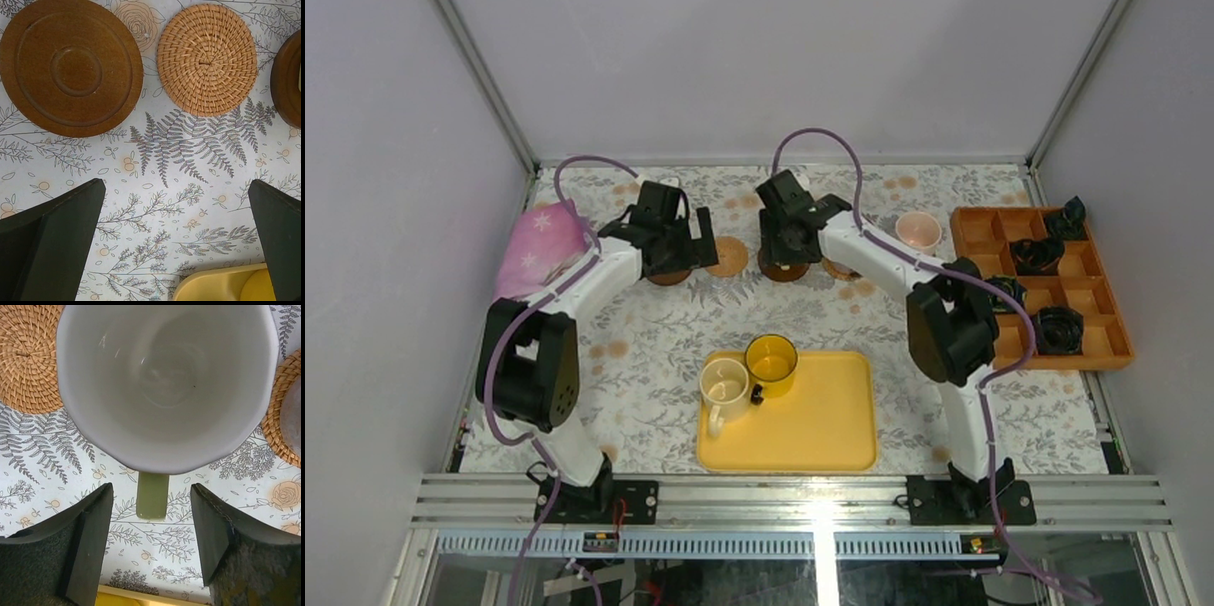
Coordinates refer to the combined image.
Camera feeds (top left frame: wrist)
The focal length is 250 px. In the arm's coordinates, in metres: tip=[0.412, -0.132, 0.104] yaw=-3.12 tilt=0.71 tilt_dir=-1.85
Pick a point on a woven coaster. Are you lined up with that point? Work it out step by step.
Woven coaster: pixel (207, 58)
Going straight down, the gripper lands at: (153, 154)
Error right in the image ≈ 0.049 m
Error up in the image ≈ 0.090 m
Image right, in the arm's axes = (cos(yaw), sin(yaw)) = (cos(-3.12), sin(-3.12)) = (-1.000, -0.022)
Image up, in the arm's axes = (-sin(yaw), cos(yaw)) = (0.022, -1.000)
Move = error right × image right + error up × image up = 0.049 × (-1.000, -0.022) + 0.090 × (0.022, -1.000) = (-0.047, -0.091) m
New position = tip + move = (0.412, -0.132) + (-0.047, -0.091) = (0.365, -0.223) m
Distance to move = √((-0.047)² + (-0.091)²) = 0.102 m
Lined up (within 0.02 m)? 0.102 ≥ 0.02, so no
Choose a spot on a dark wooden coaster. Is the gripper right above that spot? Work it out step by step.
Dark wooden coaster: pixel (71, 66)
Going straight down, the gripper lands at: (153, 154)
Error right in the image ≈ -0.068 m
Error up in the image ≈ 0.078 m
Image right, in the arm's axes = (cos(yaw), sin(yaw)) = (cos(-3.12), sin(-3.12)) = (-1.000, -0.022)
Image up, in the arm's axes = (-sin(yaw), cos(yaw)) = (0.022, -1.000)
Move = error right × image right + error up × image up = -0.068 × (-1.000, -0.022) + 0.078 × (0.022, -1.000) = (0.070, -0.077) m
New position = tip + move = (0.412, -0.132) + (0.070, -0.077) = (0.482, -0.209) m
Distance to move = √(0.070² + (-0.077)²) = 0.104 m
Lined up (within 0.02 m)? 0.104 ≥ 0.02, so no
